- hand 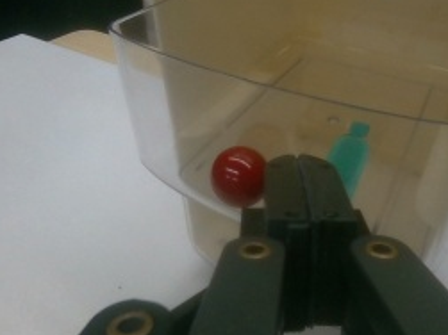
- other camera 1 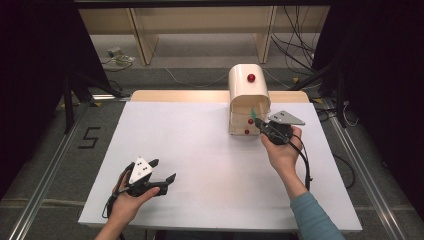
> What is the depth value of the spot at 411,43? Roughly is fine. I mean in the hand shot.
roughly 0.24 metres
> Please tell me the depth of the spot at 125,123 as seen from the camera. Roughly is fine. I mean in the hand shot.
roughly 0.38 metres
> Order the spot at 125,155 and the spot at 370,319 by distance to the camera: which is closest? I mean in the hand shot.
the spot at 370,319
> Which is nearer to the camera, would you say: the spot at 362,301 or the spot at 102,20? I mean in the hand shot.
the spot at 362,301
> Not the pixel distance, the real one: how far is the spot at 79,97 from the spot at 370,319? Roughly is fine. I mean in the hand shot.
roughly 0.41 metres
